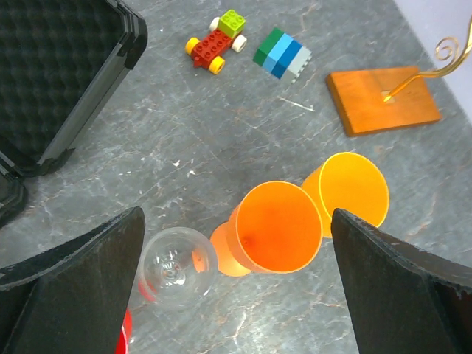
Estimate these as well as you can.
what's the side-to-side gap from the fingers to the black case at x=30, y=59 -> left 223 millimeters
left or right to line up w/ the toy car at x=226, y=37? -> left
Relative to my gripper, is the orange cup at x=267, y=241 on the left or the right? -> right
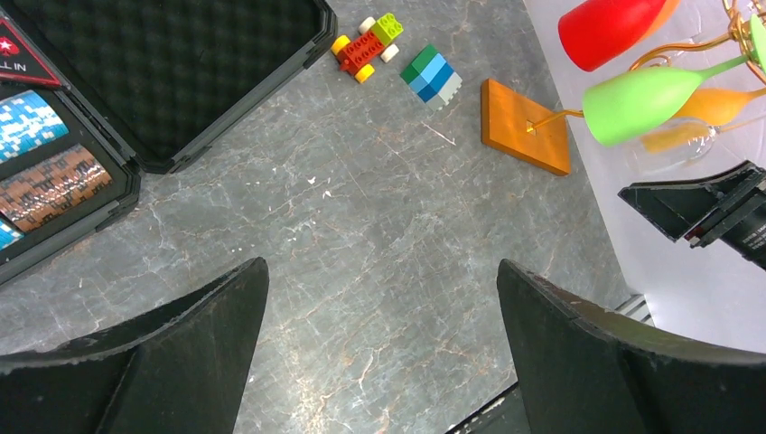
what's the side-to-side gap from the fingers to the toy car at x=355, y=53 -> left 40 millimeters
left or right to line up w/ the black case at x=163, y=68? -> left
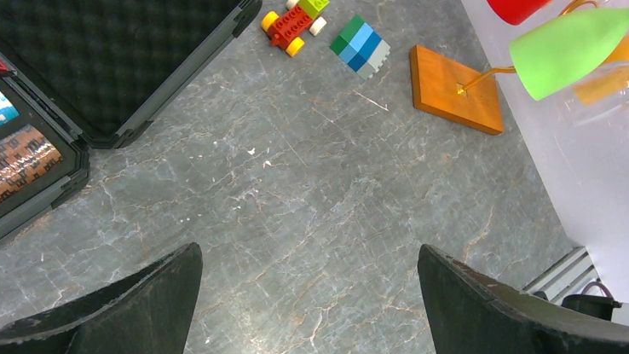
what's the side-to-side gap from the fingers to the toy car at x=284, y=27 -> left 39 millimeters
left or right to line up w/ the black case at x=100, y=57? -> left
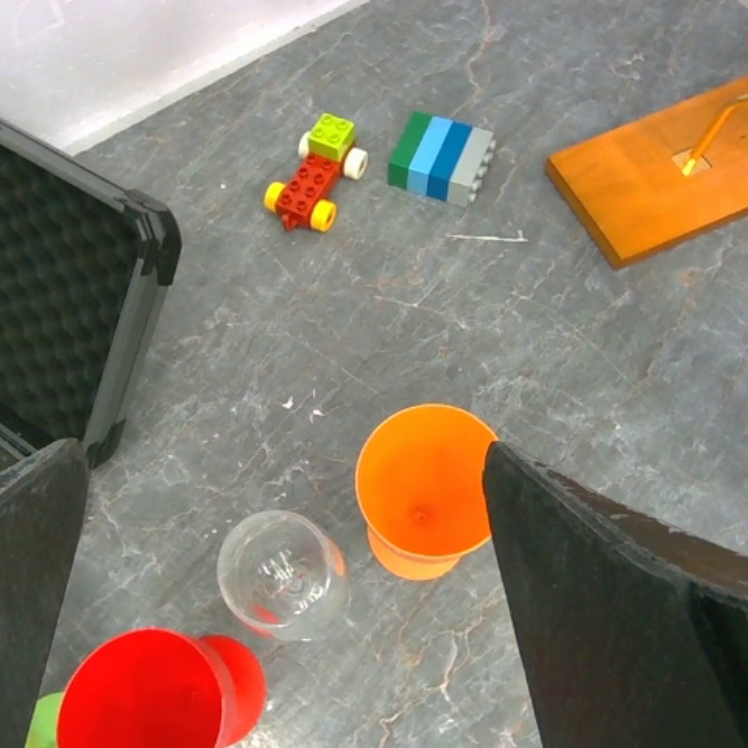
what's the side-to-side gap from the fingers to the orange cup at x=426, y=448 -> right 81 millimeters
